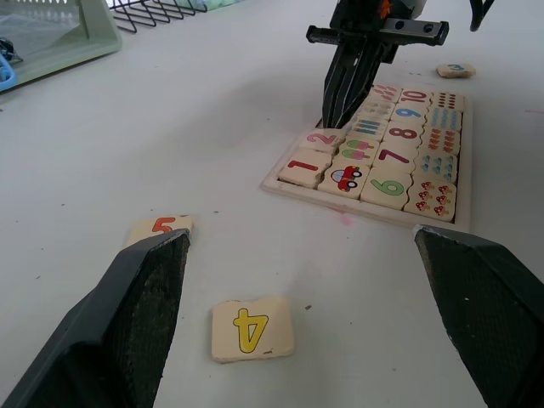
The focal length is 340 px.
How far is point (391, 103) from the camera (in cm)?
30.5
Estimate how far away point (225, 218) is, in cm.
20.4
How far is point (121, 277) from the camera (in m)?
0.066
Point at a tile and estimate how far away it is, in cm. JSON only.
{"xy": [250, 331], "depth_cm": 14.4}
